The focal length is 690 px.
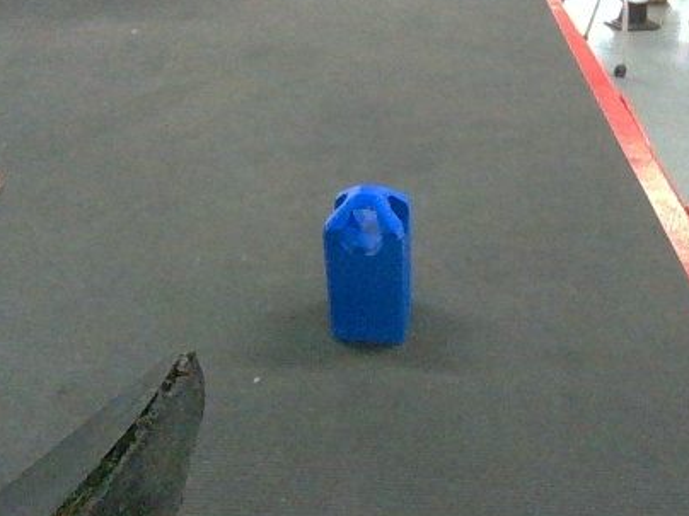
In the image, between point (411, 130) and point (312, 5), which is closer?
point (411, 130)

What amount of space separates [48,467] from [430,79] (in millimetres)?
821

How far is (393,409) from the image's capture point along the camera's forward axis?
378 millimetres

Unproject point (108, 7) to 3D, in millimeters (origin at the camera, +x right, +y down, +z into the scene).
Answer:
(-396, -425, 1172)

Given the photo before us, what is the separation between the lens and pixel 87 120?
769 mm

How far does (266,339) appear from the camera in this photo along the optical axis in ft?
1.425

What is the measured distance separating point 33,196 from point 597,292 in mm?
478

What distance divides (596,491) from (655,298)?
175 mm

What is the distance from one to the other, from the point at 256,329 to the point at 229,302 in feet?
0.123

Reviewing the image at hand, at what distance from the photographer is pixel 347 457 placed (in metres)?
0.354

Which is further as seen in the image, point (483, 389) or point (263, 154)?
point (263, 154)

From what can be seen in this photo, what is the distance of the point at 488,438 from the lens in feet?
1.172

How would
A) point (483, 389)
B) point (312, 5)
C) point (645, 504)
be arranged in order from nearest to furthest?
point (645, 504)
point (483, 389)
point (312, 5)

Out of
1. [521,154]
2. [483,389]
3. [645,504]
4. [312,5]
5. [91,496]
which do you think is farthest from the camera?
[312,5]

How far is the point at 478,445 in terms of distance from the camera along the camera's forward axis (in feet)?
1.160

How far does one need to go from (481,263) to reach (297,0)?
842 mm

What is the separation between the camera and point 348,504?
0.332 m

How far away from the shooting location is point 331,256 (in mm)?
391

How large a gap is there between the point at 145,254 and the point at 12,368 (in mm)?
130

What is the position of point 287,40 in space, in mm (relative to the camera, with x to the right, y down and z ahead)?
(-83, -320, 995)

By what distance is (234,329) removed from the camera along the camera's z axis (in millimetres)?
447

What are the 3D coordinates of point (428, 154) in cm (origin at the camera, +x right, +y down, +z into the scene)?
(8.4, -10.3, 66.6)

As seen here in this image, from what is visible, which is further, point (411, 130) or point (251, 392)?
point (411, 130)
